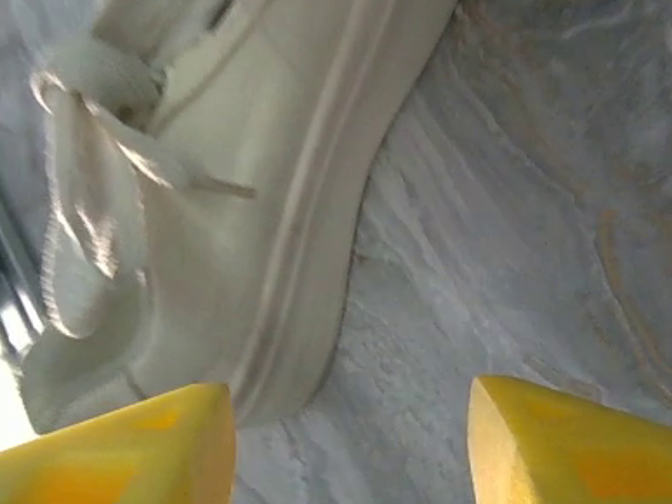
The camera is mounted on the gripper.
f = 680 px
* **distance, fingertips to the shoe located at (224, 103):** 11 cm.
